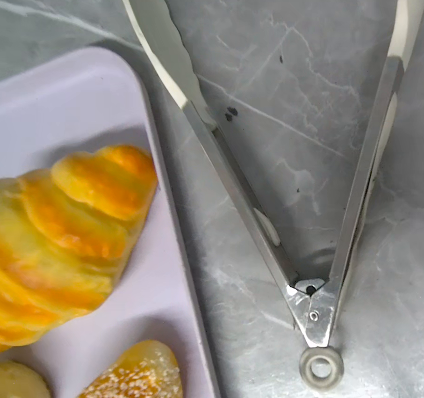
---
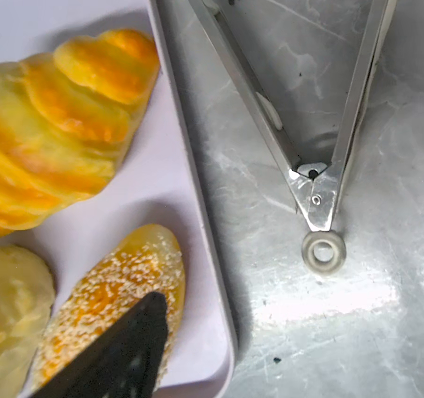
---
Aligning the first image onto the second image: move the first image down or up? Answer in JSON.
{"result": "up"}

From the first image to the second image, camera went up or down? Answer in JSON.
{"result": "down"}

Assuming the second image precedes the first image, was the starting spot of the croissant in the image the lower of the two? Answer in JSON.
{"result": "no"}

